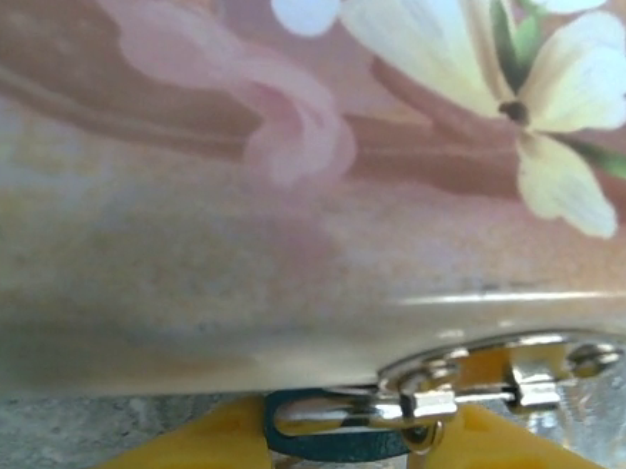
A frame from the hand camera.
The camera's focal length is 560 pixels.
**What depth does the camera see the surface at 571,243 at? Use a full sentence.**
The depth of the surface at 571,243 is 56 millimeters.

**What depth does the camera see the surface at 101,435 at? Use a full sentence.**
The depth of the surface at 101,435 is 110 millimeters.

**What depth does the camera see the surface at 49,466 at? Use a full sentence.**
The depth of the surface at 49,466 is 106 millimeters.

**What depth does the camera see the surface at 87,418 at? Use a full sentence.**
The depth of the surface at 87,418 is 110 millimeters.

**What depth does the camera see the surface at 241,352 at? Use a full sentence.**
The depth of the surface at 241,352 is 53 millimeters.

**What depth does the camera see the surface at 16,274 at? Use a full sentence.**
The depth of the surface at 16,274 is 48 millimeters.

